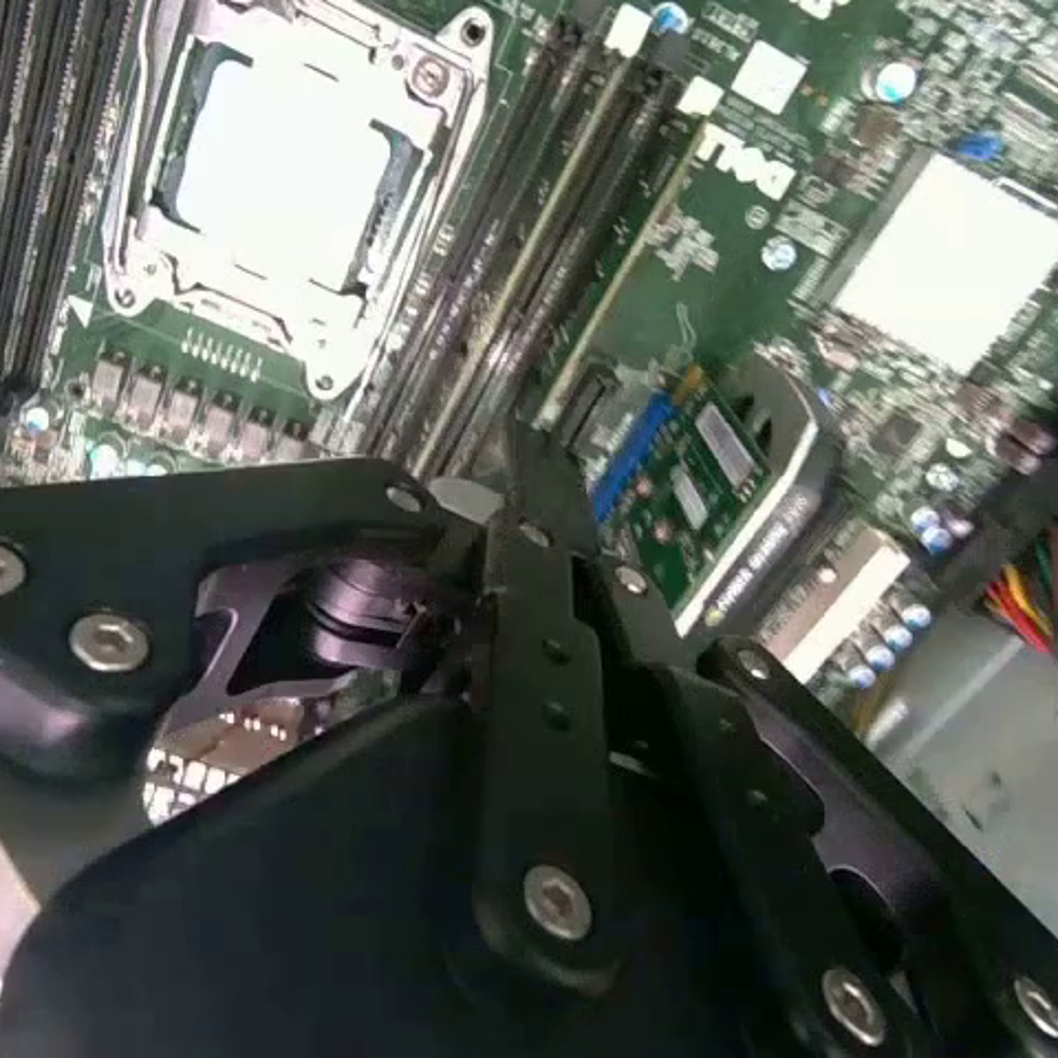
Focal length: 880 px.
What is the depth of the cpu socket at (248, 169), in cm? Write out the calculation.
True size ≈ 7.8 cm
Endpoints: (122, 141), (440, 213)
Size in pixels = √((440 − 122)² + (213 − 141)²) = 326 px
Distance from the camera = focal length × true size / size in pixels = 880 × 7.8 / 326 = 21.1 cm
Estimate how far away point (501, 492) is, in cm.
14.0
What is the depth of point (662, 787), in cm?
9.1
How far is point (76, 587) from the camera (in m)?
0.075
